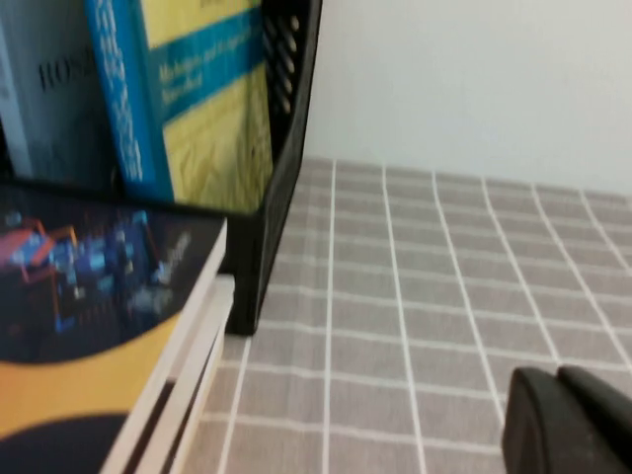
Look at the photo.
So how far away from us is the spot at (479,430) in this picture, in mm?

~322mm.

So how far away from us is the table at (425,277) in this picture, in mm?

~438mm.

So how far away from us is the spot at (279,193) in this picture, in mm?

~395mm.

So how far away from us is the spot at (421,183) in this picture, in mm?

~569mm.

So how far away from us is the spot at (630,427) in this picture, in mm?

~89mm.

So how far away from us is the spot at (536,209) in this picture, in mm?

~552mm.

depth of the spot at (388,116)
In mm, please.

~563mm.

